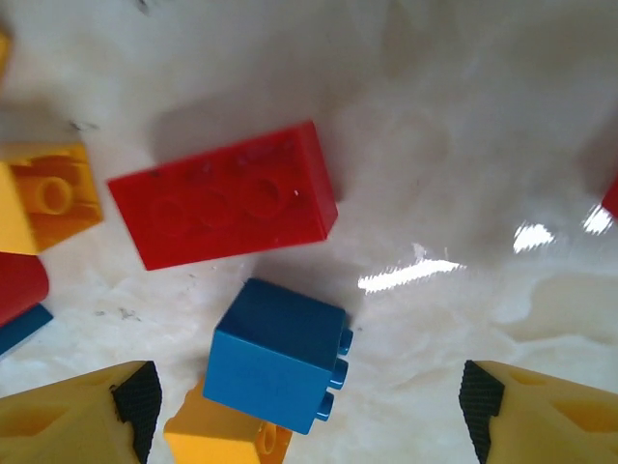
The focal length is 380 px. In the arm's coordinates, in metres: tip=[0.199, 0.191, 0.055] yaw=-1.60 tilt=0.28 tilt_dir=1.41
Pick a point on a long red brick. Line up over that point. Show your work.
Long red brick: pixel (224, 193)
Spot straight below the gripper: (347, 283)
Gap right in the picture ≈ -0.033 m
Gap up in the picture ≈ 0.037 m
Picture right, in the arm's axes = (cos(yaw), sin(yaw)) = (cos(-1.60), sin(-1.60)) = (-0.029, -1.000)
Picture up, in the arm's axes = (-sin(yaw), cos(yaw)) = (1.000, -0.029)
Move = gap right × picture right + gap up × picture up = -0.033 × (-0.029, -1.000) + 0.037 × (1.000, -0.029) = (0.038, 0.032) m
New position = tip + move = (0.199, 0.191) + (0.038, 0.032) = (0.237, 0.223) m
Length of the move = √(0.038² + 0.032²) = 0.050 m
Lined up before the move (within 0.02 m)? 0.050 ≥ 0.02, so no
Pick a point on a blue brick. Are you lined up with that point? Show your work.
Blue brick: pixel (275, 353)
Spot straight below the gripper: (347, 283)
Gap right in the picture ≈ -0.016 m
Gap up in the picture ≈ -0.007 m
Picture right, in the arm's axes = (cos(yaw), sin(yaw)) = (cos(-1.60), sin(-1.60)) = (-0.029, -1.000)
Picture up, in the arm's axes = (-sin(yaw), cos(yaw)) = (1.000, -0.029)
Move = gap right × picture right + gap up × picture up = -0.016 × (-0.029, -1.000) + (-0.007) × (1.000, -0.029) = (-0.007, 0.016) m
New position = tip + move = (0.199, 0.191) + (-0.007, 0.016) = (0.192, 0.207) m
Length of the move = √((-0.007)² + 0.016²) = 0.017 m
Lined up (within 0.02 m)? 0.017 < 0.02, so yes
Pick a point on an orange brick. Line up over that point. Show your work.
Orange brick: pixel (217, 443)
Spot straight below the gripper: (347, 283)
Gap right in the picture ≈ -0.040 m
Gap up in the picture ≈ -0.056 m
Picture right, in the arm's axes = (cos(yaw), sin(yaw)) = (cos(-1.60), sin(-1.60)) = (-0.029, -1.000)
Picture up, in the arm's axes = (-sin(yaw), cos(yaw)) = (1.000, -0.029)
Move = gap right × picture right + gap up × picture up = -0.040 × (-0.029, -1.000) + (-0.056) × (1.000, -0.029) = (-0.055, 0.042) m
New position = tip + move = (0.199, 0.191) + (-0.055, 0.042) = (0.144, 0.233) m
Length of the move = √((-0.055)² + 0.042²) = 0.069 m
Lined up before the move (within 0.02 m)? 0.069 ≥ 0.02, so no
